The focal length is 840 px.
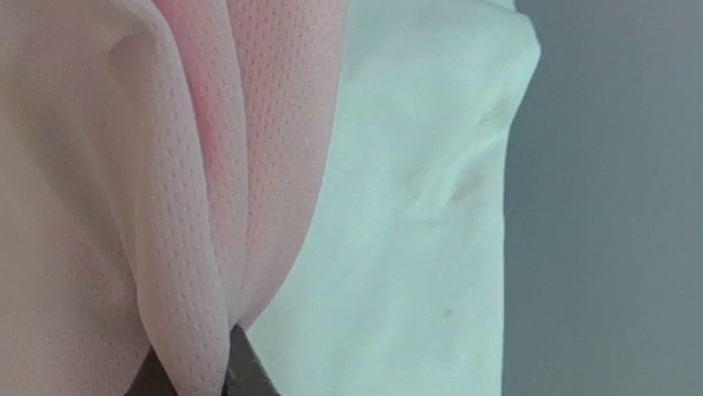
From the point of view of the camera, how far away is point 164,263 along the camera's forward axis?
4.30 inches

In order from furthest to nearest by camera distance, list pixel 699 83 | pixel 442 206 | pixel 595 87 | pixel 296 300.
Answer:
pixel 595 87, pixel 699 83, pixel 442 206, pixel 296 300

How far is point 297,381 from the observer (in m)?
0.294

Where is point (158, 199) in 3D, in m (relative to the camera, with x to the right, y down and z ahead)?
(-0.026, 0.000, 0.109)

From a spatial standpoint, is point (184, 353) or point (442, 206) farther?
point (442, 206)

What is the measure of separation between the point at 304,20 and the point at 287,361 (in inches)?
6.82

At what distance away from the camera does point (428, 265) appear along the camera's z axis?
1.075 feet

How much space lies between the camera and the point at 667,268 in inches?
16.99

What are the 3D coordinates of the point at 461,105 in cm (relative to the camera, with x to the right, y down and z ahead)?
(4.0, -3.4, 32.7)

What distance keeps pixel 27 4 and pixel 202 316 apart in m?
0.070

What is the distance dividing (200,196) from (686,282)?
36.4 centimetres

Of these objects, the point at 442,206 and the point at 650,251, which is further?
the point at 650,251

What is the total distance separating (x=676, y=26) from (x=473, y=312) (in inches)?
7.09

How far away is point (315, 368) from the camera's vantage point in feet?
0.979

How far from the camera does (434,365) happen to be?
329 millimetres

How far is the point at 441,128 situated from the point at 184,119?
0.220 meters

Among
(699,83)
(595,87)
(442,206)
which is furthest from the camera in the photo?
(595,87)

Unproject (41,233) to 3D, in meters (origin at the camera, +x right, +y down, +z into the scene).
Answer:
(-0.063, 0.007, 0.161)

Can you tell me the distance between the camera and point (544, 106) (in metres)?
0.459

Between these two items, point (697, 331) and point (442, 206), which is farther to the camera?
point (697, 331)

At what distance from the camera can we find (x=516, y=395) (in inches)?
19.16

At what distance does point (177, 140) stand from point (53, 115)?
1.99 inches

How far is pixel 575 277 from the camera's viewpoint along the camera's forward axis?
0.459 meters
